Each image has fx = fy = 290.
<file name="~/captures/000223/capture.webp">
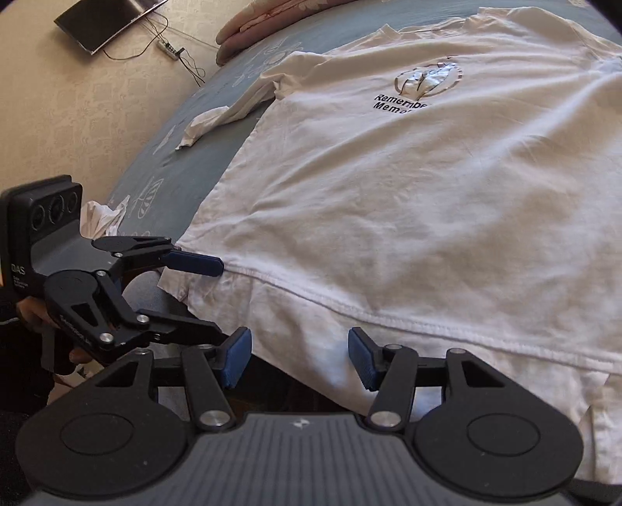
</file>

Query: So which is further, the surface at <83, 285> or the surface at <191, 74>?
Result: The surface at <191, 74>
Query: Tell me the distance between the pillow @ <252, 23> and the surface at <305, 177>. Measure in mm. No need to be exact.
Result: 1246 mm
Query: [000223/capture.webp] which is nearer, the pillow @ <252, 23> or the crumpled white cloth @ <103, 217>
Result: The crumpled white cloth
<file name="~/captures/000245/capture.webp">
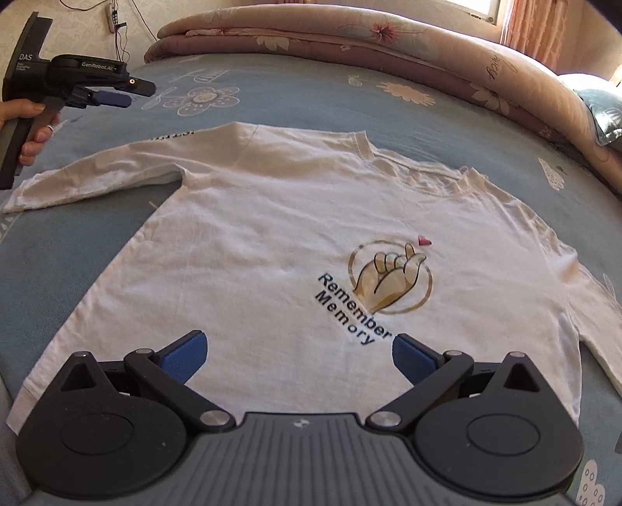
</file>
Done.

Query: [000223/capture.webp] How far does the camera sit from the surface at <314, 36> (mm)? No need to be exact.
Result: 556 mm
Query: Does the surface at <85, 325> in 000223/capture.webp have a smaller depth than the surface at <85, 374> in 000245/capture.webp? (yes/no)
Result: No
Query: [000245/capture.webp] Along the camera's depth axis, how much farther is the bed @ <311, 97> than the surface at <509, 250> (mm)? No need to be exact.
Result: 236 mm
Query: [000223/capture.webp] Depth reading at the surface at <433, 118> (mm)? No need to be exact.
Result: 201 mm
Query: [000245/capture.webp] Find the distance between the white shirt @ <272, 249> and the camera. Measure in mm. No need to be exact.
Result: 259 mm
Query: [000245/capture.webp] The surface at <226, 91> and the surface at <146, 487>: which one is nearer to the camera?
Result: The surface at <146, 487>
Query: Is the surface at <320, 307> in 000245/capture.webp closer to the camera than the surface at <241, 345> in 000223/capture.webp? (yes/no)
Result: No
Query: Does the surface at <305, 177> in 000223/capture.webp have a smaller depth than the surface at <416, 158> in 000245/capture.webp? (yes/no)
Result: Yes
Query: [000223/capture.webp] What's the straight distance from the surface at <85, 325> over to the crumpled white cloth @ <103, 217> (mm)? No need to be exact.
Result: 647 mm
